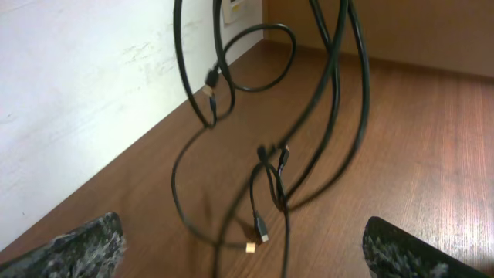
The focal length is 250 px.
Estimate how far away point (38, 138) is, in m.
0.45
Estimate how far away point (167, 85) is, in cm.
66.6
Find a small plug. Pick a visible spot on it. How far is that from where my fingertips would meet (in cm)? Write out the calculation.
Where the fingertips would meet: at (244, 228), depth ≈ 9.5 cm
Small plug: at (259, 225), depth ≈ 43.8 cm
Forward = object depth − fingertip depth = 43.8 − 9.5 = 34.3 cm
Right of the fingertips ≈ 2.2 cm
Down from the fingertips ≈ 11.6 cm
Distance = √(forward² + right² + down²) = √(34.3² + 2.2² + 11.6²) = 36.3 cm
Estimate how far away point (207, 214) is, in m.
0.47
